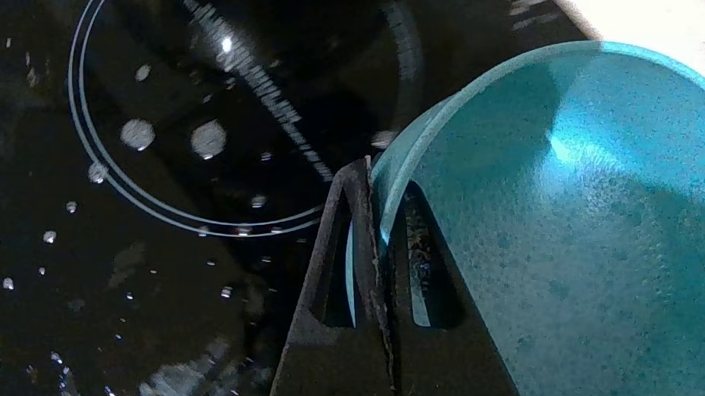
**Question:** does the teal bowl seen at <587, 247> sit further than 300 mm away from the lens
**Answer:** Nope

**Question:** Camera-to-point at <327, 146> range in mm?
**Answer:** Depth: 268 mm.

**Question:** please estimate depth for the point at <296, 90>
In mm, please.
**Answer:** 272 mm or so.

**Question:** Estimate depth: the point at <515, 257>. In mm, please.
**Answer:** It's 171 mm away.

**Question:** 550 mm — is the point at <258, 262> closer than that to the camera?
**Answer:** Yep

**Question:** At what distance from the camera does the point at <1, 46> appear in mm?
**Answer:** Maybe 254 mm.

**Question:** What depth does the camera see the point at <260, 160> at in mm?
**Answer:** About 262 mm from the camera.

